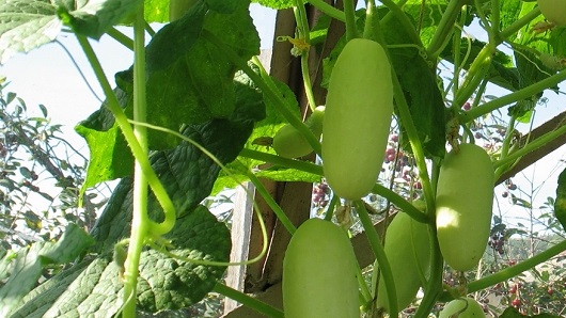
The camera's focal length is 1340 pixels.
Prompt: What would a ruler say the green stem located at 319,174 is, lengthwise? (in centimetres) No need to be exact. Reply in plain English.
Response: Looks like 13 cm.

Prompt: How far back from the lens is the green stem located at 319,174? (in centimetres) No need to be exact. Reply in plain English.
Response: Its depth is about 93 cm.

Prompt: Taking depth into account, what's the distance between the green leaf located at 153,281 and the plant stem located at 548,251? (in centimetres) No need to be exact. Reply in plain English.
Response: 28 cm or so.

